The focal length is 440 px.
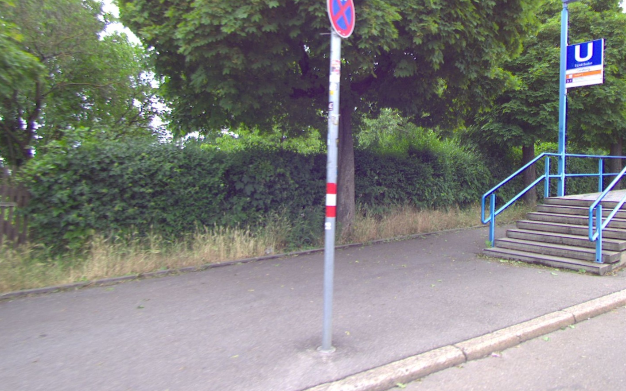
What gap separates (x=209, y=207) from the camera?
744cm

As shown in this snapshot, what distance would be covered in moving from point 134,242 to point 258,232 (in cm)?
190

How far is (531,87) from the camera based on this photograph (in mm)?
11366

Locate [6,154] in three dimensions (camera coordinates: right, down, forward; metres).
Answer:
(-6.28, -0.83, 9.28)

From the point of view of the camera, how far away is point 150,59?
6.94 m

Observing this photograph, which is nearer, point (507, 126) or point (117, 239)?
point (117, 239)

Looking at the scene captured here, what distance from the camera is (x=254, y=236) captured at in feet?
25.1

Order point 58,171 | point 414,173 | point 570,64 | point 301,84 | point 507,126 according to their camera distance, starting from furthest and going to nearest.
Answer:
point 507,126 → point 414,173 → point 570,64 → point 301,84 → point 58,171

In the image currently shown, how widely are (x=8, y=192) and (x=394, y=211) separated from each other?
739 centimetres

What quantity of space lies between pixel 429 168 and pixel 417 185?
0.52 metres

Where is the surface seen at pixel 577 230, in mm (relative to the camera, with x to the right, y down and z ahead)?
(4461, 575, 7291)

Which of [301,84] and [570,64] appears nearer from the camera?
[301,84]

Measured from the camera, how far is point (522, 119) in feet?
38.5

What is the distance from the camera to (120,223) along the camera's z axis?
21.7 feet

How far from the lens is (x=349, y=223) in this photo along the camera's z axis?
8593 millimetres

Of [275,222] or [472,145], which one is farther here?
[472,145]

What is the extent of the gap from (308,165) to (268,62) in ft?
10.4

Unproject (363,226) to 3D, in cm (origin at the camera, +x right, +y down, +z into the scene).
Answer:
(101, 58, 861)

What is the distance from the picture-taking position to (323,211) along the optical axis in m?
9.80

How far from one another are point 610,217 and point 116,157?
7.84 m

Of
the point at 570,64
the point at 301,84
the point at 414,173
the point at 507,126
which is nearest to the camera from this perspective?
the point at 301,84

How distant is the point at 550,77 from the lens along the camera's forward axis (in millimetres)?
11663

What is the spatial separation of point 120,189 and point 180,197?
88 centimetres
